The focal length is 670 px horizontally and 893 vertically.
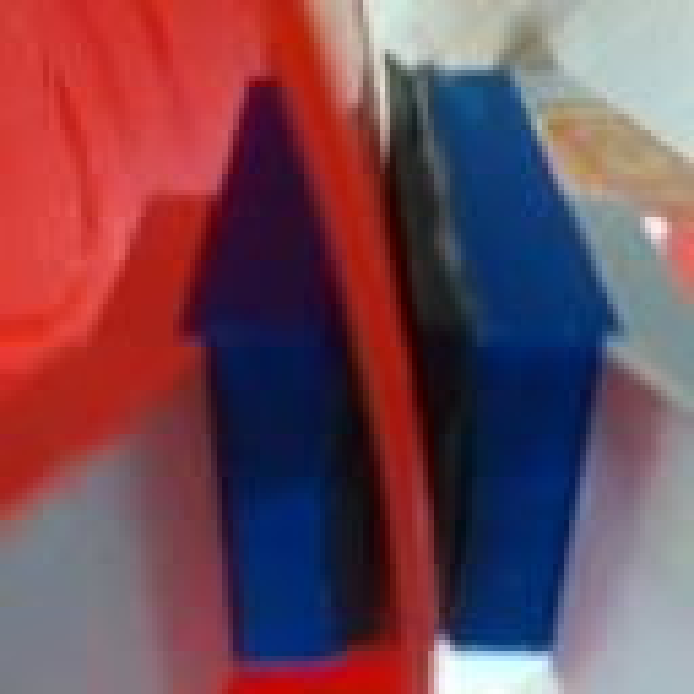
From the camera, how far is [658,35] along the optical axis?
1.101 feet

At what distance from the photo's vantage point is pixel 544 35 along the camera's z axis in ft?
1.095

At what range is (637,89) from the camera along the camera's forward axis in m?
0.342

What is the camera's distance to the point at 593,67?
1.108 ft
